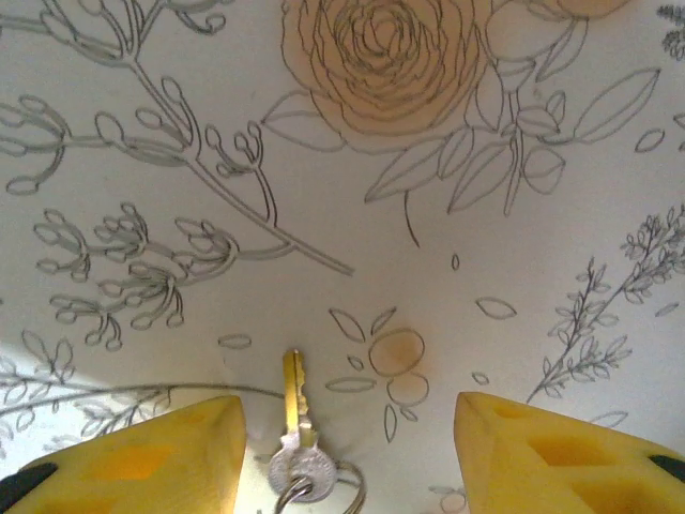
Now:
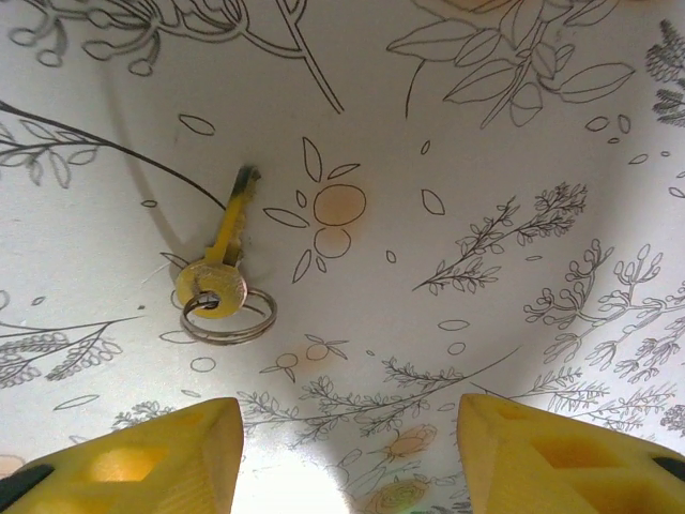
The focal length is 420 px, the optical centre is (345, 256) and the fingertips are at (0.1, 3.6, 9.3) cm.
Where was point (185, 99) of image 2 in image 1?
[217, 326]
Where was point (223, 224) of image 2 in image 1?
[287, 410]
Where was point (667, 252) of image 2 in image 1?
out of view
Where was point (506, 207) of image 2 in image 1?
[589, 273]
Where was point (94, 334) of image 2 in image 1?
out of view
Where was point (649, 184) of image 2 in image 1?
out of view
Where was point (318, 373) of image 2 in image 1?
out of view
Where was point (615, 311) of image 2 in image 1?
out of view
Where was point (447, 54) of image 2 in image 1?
[427, 173]
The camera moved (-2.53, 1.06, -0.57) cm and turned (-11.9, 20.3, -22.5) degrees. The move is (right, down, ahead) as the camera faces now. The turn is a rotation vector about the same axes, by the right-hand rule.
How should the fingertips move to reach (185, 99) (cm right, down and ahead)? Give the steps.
Match in image 1: (217, 326)
Lens distortion: small
Corrected for the turn = (217, 326) rotated by (11.9, -20.3, 22.5) degrees = (26, 146)
Parallax in x = 26 - 185 = -159 px
Pixels from centre = 26 - 345 = -319 px
Depth = (focal length * move right - pixels from centre * move ahead) / parallax = (420 * (-2.53) - (-319) * (-0.57)) / (-159) = (-1062.6 - 181.83) / (-159) = -1244.43 / (-159) = 7.8 cm
Right of the camera = (x - centre x) * depth / focal length = (185 - 345) * 7.8 / 420 = -3.0 cm
Down from the camera = (y - centre y) * depth / focal length = (99 - 256) * 7.8 / 420 = -2.9 cm
From the fingertips = (right, down, depth) - fingertips = (-3.0, -2.9, 7.8) - (0.1, 3.6, 9.3) = (-3.1, -6.5, -1.5) cm
Would the fingertips close on that exact spot? no
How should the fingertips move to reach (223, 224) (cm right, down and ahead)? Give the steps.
Match in image 1: (287, 410)
Lens distortion: small
Corrected for the turn = (287, 410) rotated by (11.9, -20.3, 22.5) degrees = (85, 265)
Parallax in x = 85 - 223 = -138 px
Pixels from centre = 85 - 345 = -260 px
Depth = (focal length * move right - pixels from centre * move ahead) / parallax = (420 * (-2.53) - (-260) * (-0.57)) / (-138) = (-1062.6 - 148.2) / (-138) = -1210.8 / (-138) = 8.8 cm
Right of the camera = (x - centre x) * depth / focal length = (223 - 345) * 8.8 / 420 = -2.6 cm
Down from the camera = (y - centre y) * depth / focal length = (224 - 256) * 8.8 / 420 = -0.7 cm
From the fingertips = (right, down, depth) - fingertips = (-2.6, -0.7, 8.8) - (0.1, 3.6, 9.3) = (-2.7, -4.3, -0.5) cm
Would the fingertips close on that exact spot? no
